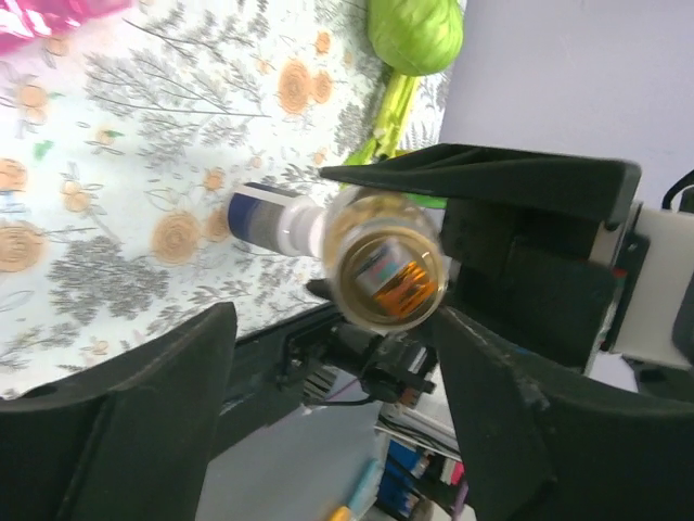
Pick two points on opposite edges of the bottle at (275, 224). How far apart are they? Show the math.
True size ≈ 4.8 cm
Endpoints: (270, 249), (284, 190)
Size in the image = √((284 - 270)² + (249 - 190)²) = 61 px
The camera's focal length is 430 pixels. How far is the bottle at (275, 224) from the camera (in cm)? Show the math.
Distance from the camera = focal length × true size / size in the image = 430 × 4.8 / 61 = 33.8 cm
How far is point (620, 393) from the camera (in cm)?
7.7
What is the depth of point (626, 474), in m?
0.056
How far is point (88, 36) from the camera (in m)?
0.232
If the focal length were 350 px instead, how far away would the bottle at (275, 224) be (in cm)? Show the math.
Distance from the camera = focal length × true size / size in the image = 350 × 4.8 / 61 = 27.5 cm
